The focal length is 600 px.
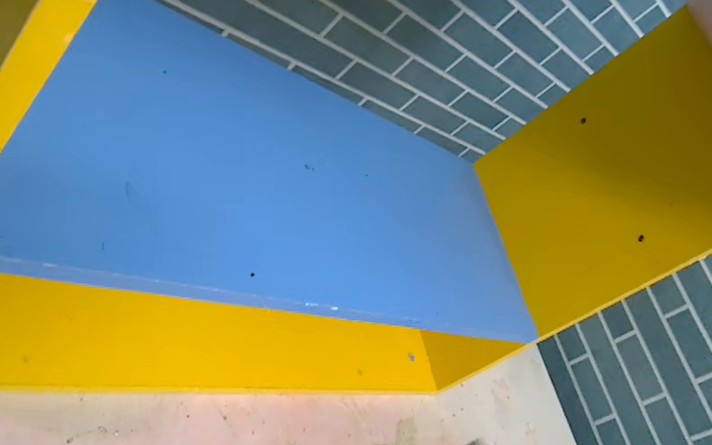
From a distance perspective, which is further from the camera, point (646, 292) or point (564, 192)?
point (646, 292)

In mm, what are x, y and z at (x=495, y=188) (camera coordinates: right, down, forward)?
(152, -32, 641)

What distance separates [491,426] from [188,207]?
50.7 centimetres

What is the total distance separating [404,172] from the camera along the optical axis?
54.2 centimetres

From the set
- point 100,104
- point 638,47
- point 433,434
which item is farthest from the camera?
point 433,434

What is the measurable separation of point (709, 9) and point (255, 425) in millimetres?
404

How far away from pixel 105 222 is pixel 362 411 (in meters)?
0.344

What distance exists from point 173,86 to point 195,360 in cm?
19.3

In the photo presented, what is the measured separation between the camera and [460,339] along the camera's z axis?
2.098 ft

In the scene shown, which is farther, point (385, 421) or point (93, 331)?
point (385, 421)

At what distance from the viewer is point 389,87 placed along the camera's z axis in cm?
78.7

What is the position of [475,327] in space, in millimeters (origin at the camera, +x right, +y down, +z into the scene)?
(104, 85, 507)

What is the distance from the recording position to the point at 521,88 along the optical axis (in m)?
0.874

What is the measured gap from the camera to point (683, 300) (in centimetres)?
82.5

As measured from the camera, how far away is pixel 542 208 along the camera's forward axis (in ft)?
1.966

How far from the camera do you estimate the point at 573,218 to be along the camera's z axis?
1.884 ft

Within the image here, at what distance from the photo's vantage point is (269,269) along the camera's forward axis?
365 millimetres

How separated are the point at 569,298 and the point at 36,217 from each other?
17.92 inches

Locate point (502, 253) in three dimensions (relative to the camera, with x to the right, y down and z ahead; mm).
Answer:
(152, 32, 606)

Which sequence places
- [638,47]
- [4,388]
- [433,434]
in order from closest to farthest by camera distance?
1. [4,388]
2. [638,47]
3. [433,434]

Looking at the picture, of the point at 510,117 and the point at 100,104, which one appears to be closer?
the point at 100,104

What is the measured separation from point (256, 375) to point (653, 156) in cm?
39.1

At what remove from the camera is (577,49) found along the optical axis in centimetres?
82.7
